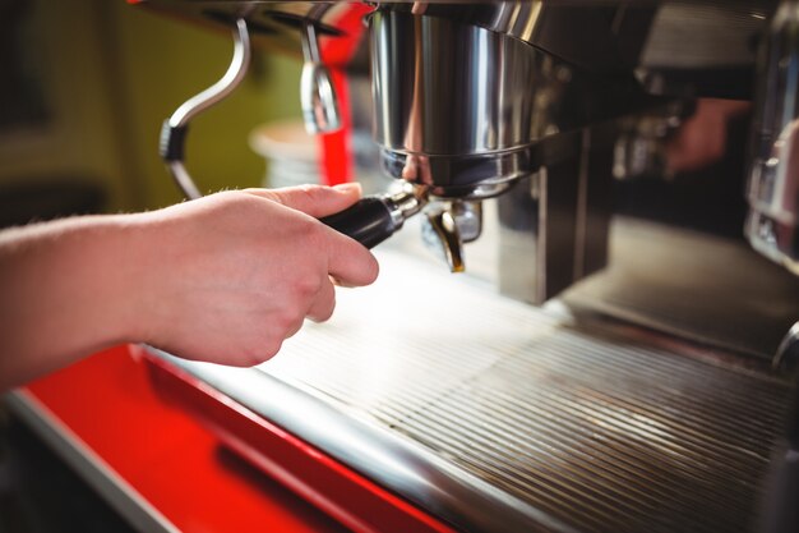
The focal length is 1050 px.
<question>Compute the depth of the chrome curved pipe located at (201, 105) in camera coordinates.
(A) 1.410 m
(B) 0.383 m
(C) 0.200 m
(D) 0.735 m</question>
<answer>(D)</answer>
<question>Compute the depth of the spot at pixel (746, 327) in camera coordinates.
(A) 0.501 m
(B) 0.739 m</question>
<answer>(B)</answer>
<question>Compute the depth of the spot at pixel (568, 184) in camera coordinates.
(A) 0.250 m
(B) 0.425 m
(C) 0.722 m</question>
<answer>(C)</answer>
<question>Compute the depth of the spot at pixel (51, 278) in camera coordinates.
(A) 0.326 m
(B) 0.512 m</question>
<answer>(B)</answer>
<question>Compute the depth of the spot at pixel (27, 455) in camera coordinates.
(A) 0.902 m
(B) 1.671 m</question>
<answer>(A)</answer>
